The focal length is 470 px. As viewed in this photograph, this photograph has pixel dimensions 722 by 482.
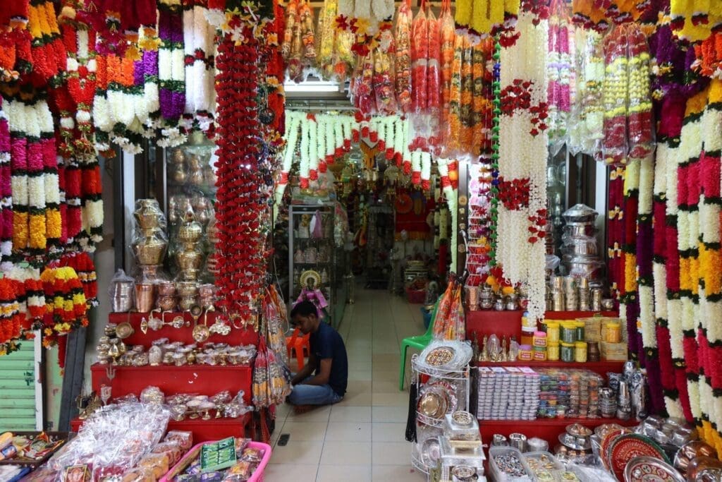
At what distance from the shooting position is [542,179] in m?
3.20

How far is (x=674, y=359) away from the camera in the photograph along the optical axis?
2.65 m

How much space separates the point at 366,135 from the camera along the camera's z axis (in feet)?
17.4

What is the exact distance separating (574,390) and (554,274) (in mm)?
1004

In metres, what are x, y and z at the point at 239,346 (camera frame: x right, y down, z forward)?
(-0.86, 0.74, 3.29)

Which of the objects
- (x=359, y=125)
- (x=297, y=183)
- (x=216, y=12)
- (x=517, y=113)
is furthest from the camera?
(x=297, y=183)

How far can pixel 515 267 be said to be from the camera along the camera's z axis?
3.22 meters

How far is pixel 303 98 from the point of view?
4879 millimetres

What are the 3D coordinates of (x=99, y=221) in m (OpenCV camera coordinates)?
(-1.79, -0.13, 3.19)

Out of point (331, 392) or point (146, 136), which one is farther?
point (331, 392)

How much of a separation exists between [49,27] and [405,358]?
3975mm

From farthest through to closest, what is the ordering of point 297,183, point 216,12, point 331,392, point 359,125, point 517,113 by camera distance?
1. point 297,183
2. point 359,125
3. point 331,392
4. point 517,113
5. point 216,12

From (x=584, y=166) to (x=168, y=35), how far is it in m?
3.51

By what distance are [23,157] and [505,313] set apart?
306cm

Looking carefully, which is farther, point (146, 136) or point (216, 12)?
point (146, 136)

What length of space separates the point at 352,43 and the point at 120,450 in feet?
9.61

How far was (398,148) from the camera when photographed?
5270 millimetres

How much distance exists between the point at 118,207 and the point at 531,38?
334 centimetres

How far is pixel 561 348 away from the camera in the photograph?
324 centimetres

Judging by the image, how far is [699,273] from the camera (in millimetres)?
2367

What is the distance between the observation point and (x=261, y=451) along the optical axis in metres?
2.89

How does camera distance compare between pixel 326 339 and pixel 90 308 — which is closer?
pixel 90 308

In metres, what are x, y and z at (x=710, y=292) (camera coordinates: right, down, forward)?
(1.70, 0.25, 2.26)
